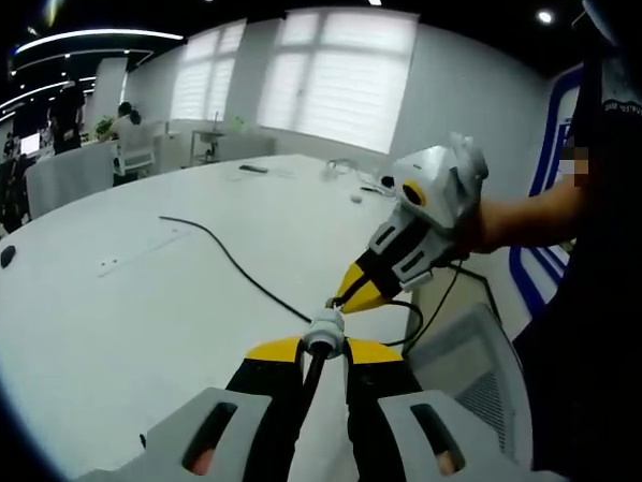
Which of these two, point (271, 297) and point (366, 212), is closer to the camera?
point (271, 297)

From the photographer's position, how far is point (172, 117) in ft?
11.280

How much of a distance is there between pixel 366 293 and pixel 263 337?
0.208m

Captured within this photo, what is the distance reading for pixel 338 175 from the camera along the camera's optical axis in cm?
157.0

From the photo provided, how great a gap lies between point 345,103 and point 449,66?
1254 millimetres

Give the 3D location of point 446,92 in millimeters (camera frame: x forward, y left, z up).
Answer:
(1602, -1207, 1427)

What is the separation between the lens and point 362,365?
8.4cm

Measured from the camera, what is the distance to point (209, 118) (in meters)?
3.072

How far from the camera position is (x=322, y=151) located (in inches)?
99.15

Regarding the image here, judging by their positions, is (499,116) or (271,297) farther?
(499,116)

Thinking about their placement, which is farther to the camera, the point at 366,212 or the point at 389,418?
the point at 366,212

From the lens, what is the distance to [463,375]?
22.9 cm

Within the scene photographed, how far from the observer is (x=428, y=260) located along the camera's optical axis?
194mm

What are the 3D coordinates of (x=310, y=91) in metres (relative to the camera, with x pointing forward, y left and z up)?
(2.307, 0.126, 1.791)

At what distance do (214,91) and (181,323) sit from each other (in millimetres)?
3948

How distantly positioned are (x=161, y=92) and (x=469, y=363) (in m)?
6.046

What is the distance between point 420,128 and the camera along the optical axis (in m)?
1.881

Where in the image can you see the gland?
(324, 327)
